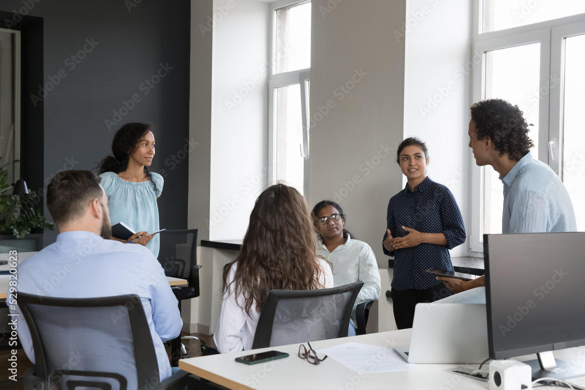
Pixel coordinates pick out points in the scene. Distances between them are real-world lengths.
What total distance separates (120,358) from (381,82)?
2659 mm

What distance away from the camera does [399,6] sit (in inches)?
141

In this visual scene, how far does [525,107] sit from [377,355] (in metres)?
2.42

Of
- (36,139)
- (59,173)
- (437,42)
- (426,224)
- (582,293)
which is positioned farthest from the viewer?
(36,139)

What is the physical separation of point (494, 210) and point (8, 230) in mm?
3499

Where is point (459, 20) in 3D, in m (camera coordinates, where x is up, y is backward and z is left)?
(1.16, -3.72, -1.10)

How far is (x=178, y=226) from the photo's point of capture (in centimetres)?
527

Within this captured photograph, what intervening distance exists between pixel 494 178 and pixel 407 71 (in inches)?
35.2

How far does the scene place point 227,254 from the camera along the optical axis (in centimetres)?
501

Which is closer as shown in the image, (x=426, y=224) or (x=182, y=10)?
(x=426, y=224)

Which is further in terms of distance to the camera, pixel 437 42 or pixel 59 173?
pixel 437 42

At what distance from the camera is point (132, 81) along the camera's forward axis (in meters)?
4.93

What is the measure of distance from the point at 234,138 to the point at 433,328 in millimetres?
3928

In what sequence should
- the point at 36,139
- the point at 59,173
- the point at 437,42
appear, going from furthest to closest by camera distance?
the point at 36,139 > the point at 437,42 > the point at 59,173

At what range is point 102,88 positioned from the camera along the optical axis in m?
4.73

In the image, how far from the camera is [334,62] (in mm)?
4043

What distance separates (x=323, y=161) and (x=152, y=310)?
252 cm

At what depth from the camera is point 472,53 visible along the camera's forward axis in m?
3.75

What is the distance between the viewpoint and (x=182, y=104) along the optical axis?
17.3 feet

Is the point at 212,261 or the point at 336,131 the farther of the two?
the point at 212,261

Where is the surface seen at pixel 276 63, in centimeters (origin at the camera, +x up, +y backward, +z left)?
(124, -531, 15)

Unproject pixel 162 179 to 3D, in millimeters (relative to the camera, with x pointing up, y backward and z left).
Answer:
(95, -3529, 815)

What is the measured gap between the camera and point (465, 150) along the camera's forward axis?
3.81 metres
